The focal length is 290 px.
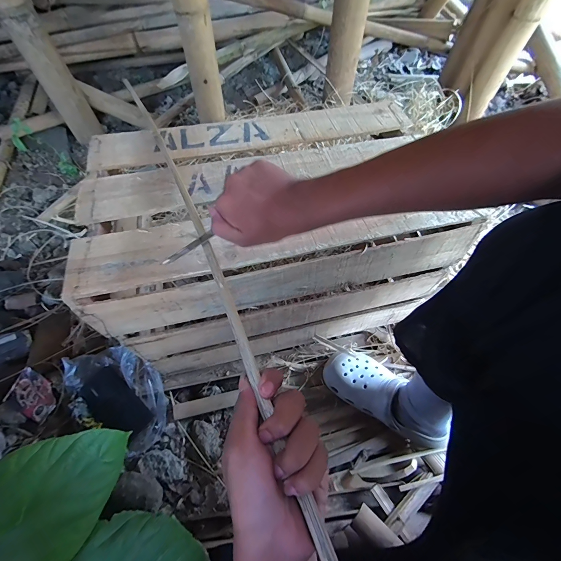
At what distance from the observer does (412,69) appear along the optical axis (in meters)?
1.401

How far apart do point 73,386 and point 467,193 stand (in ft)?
2.581

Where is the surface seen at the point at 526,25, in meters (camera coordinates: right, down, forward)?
(0.718, -0.742, 0.841)

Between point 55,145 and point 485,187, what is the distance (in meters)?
1.281

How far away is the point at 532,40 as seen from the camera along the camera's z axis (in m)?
1.149

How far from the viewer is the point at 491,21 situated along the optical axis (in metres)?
0.881

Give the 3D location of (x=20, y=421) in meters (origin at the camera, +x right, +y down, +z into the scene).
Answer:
(-0.551, 0.298, 0.612)

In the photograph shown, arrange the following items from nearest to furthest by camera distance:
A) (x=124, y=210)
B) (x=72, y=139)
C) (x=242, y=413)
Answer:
(x=242, y=413) → (x=124, y=210) → (x=72, y=139)

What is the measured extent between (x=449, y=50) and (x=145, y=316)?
4.711ft

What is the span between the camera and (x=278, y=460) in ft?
0.697

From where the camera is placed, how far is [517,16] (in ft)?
2.782

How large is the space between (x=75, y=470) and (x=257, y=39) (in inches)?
55.65

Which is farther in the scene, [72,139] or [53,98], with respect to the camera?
[72,139]

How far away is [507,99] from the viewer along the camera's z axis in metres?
1.288

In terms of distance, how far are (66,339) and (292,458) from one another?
74.1 cm

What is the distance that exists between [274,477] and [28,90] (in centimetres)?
155.2

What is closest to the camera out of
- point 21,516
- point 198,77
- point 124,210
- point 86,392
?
point 21,516

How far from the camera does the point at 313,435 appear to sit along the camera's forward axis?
0.739 ft

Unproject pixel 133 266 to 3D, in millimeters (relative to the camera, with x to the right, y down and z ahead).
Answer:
(-191, -18, 375)

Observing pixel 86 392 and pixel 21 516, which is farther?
pixel 86 392

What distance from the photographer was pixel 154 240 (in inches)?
15.65

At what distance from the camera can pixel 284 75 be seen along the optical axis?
3.884ft

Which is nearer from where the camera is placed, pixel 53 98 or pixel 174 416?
pixel 174 416
